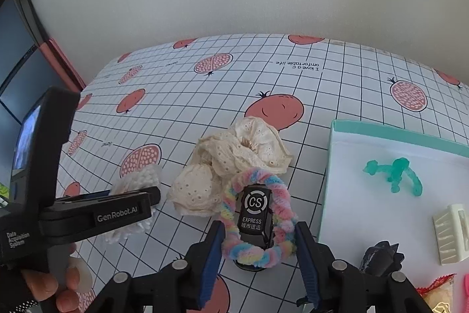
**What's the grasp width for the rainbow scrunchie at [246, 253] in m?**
0.049

